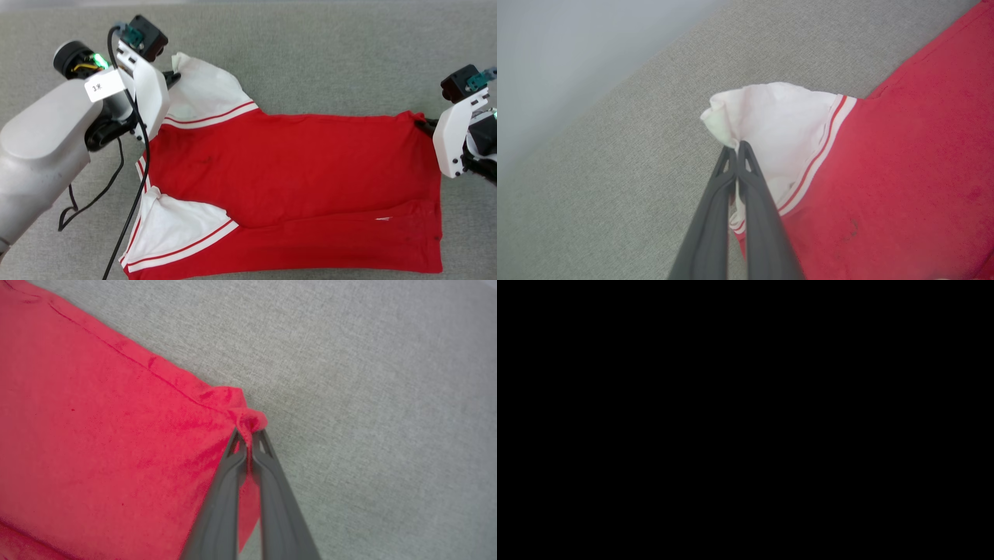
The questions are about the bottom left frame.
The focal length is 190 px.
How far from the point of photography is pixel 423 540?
133 mm

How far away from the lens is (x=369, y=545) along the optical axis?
0.13 meters

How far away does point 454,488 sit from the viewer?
137 millimetres

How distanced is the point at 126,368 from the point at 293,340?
0.380ft

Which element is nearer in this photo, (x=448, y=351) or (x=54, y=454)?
(x=54, y=454)

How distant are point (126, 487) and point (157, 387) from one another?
0.222 ft

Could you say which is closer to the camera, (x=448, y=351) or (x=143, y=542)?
(x=143, y=542)

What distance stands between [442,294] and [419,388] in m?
0.10

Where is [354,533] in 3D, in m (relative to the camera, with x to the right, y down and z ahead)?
(0.075, 0.082, 0.129)

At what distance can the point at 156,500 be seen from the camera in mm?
120

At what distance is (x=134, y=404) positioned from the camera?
12.3 cm

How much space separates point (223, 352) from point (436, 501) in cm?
19.3

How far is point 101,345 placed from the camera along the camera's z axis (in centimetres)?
12.5

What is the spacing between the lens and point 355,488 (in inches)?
5.15

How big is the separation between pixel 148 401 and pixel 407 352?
0.637 ft

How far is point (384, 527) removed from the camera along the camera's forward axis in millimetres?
131

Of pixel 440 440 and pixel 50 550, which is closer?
pixel 50 550

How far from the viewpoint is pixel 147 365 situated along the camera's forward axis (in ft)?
0.41

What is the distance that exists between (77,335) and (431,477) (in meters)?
0.27

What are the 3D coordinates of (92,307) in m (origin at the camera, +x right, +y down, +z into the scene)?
(-0.109, -0.076, 0.127)

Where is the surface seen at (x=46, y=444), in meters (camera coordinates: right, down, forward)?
(-0.132, 0.019, 0.119)
